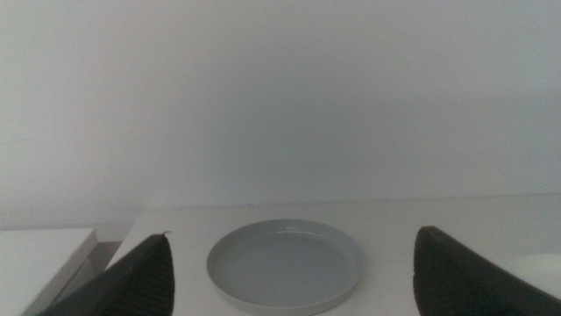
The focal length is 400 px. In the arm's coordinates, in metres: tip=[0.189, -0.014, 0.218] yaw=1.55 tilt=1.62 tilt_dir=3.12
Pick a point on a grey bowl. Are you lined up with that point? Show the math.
Grey bowl: at (285, 264)
Spot straight below the gripper: below the image
Error right in the image: about 0.002 m
Error up in the image: about 0.309 m
Image right, in the arm's axes = (cos(yaw), sin(yaw)) = (cos(1.55), sin(1.55)) = (0.021, 1.000)
Image up, in the arm's axes = (-sin(yaw), cos(yaw)) = (-1.000, 0.021)
Move = error right * image right + error up * image up = 0.002 * (0.021, 1.000) + 0.309 * (-1.000, 0.021) = (-0.309, 0.008) m
New position = tip + move = (0.189, -0.014) + (-0.309, 0.008) = (-0.120, -0.006) m
Length of the move = sqrt((-0.309)^2 + 0.008^2) = 0.309 m
Lined up (within 0.02 m)? 0.309 >= 0.02, so no
